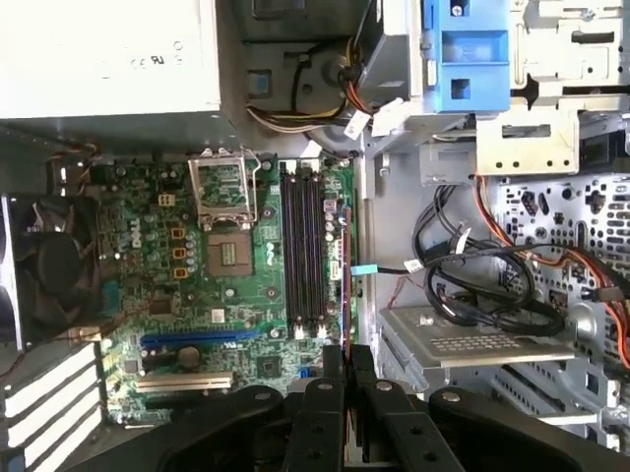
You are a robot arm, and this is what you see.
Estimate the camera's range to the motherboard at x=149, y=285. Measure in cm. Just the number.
36.1
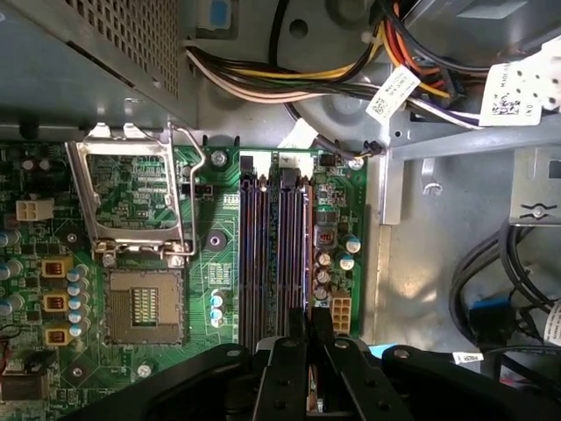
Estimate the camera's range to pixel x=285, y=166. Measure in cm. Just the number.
18.0
